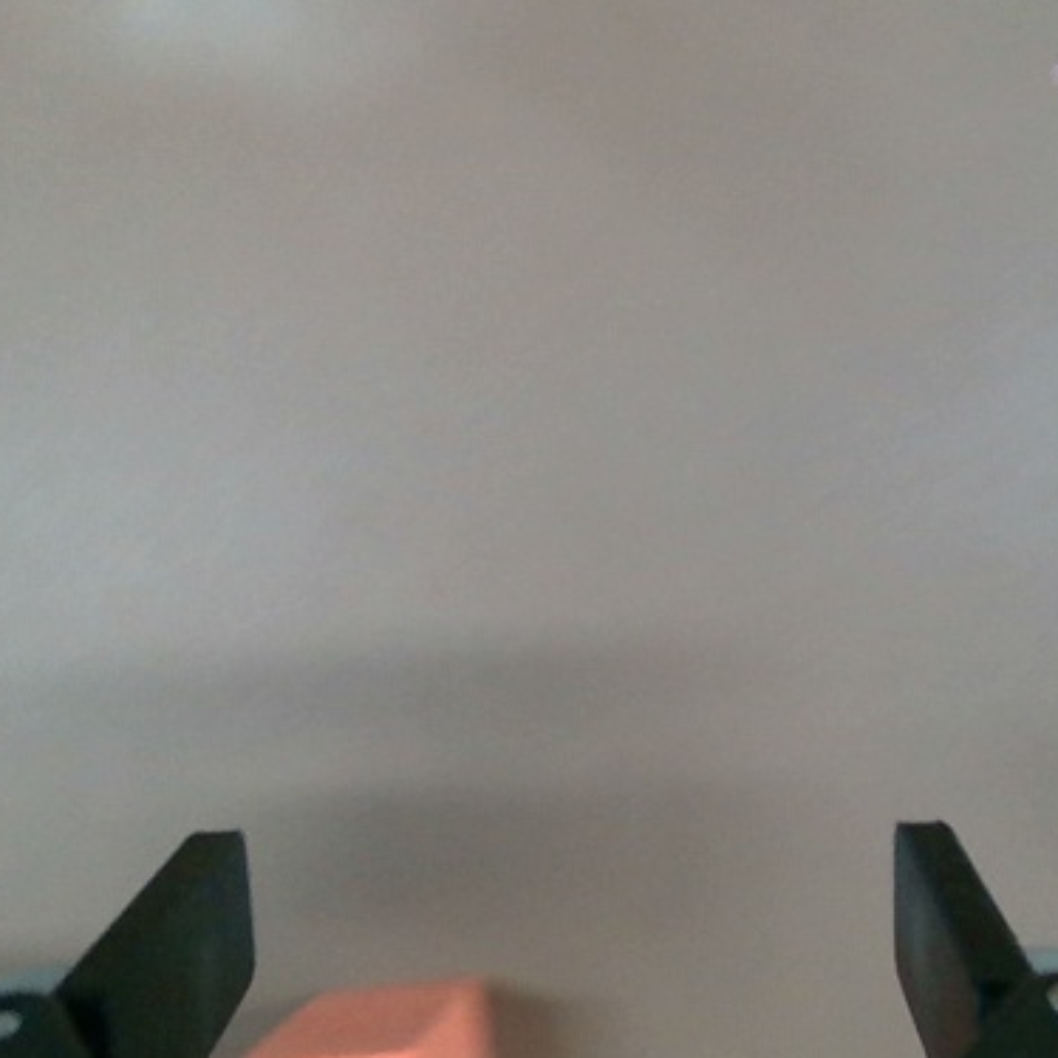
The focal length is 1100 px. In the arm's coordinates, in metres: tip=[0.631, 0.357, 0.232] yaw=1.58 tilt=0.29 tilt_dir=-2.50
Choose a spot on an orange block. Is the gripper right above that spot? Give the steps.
Orange block: at (380, 1050)
Where the gripper would land: (725, 678)
Offset right in the image ≈ -0.109 m
Offset up in the image ≈ -0.114 m
Image right, in the arm's axes = (cos(yaw), sin(yaw)) = (cos(1.58), sin(1.58)) = (-0.009, 1.000)
Image up, in the arm's axes = (-sin(yaw), cos(yaw)) = (-1.000, -0.009)
Move = offset right × image right + offset up × image up = -0.109 × (-0.009, 1.000) + (-0.114) × (-1.000, -0.009) = (0.115, -0.108) m
Goal = tip + move = (0.631, 0.357) + (0.115, -0.108) = (0.746, 0.249) m
Length of the move = √(0.115² + (-0.108)²) = 0.158 m
Lined up (within 0.02 m)? 0.158 ≥ 0.02, so no
